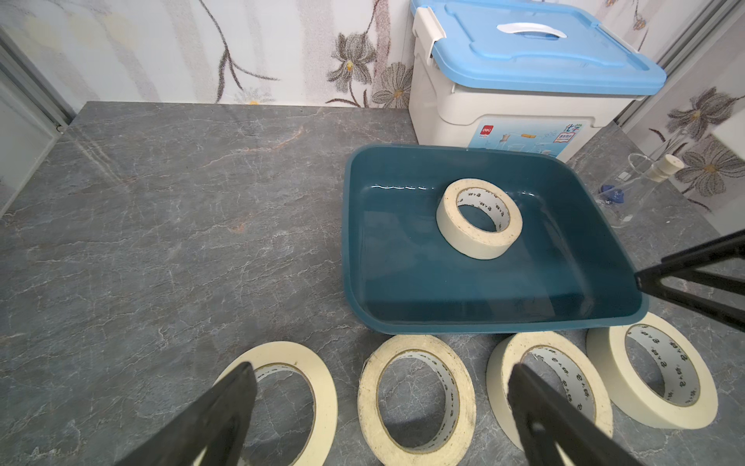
Question: Across and up/down, how far is the storage box at column 526, row 76 from where the TCP is pointing?
Answer: Before approaching the storage box at column 526, row 76, the arm must first move 0.175 meters to the right and 0.101 meters up.

Question: How far away is the light-blue handled lid from the hand's fingertips?
Answer: From the fingertips, the distance to the light-blue handled lid comes to 0.371 meters.

Question: My fingers vs the tray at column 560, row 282: how far apart, left to right?
Answer: With respect to the gripper tips, the lateral displacement of the tray is 0.257 meters to the right.

